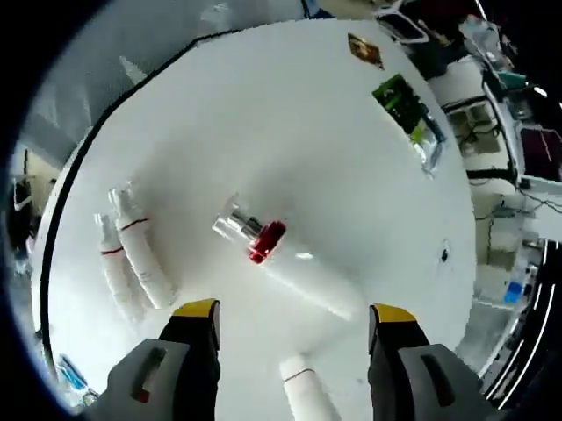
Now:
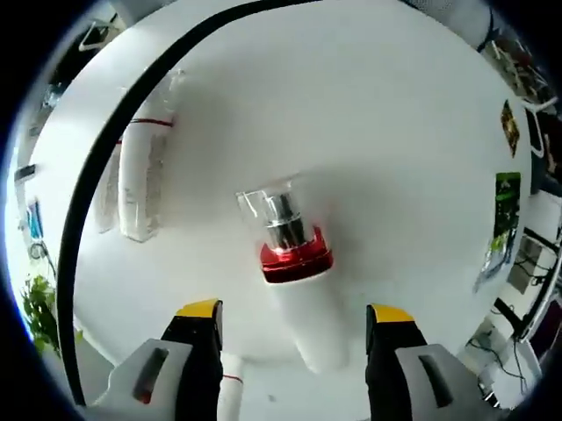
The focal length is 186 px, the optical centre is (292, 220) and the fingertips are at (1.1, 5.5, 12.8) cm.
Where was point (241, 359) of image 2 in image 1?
[301, 355]
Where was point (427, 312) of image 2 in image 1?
[404, 218]
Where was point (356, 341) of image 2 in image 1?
[362, 273]
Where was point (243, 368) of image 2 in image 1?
[308, 362]
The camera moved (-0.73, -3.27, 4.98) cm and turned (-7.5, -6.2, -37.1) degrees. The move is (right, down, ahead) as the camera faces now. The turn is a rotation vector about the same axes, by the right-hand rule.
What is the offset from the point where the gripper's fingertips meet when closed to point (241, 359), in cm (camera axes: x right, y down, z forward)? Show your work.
Same point in image 1: (301, 355)
Lens distortion: too large to triangulate
Depth ~ 16.7 cm
Right of the camera ~ -6.0 cm
Down from the camera ~ 16.3 cm
Offset = (right, down, depth) - fingertips = (-6.0, 16.3, 16.7) - (1.1, 5.5, 12.8) = (-7.1, 10.8, 3.9) cm
If I closed now, would that point be between the fingertips? no
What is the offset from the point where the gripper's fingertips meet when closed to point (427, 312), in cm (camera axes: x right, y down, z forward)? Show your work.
Same point in image 1: (404, 218)
Lens distortion: too large to triangulate
Depth ~ 14.9 cm
Right of the camera ~ 15.1 cm
Down from the camera ~ 10.4 cm
Offset = (right, down, depth) - fingertips = (15.1, 10.4, 14.9) - (1.1, 5.5, 12.8) = (14.0, 4.9, 2.1) cm
If I closed now, would that point be between the fingertips? no
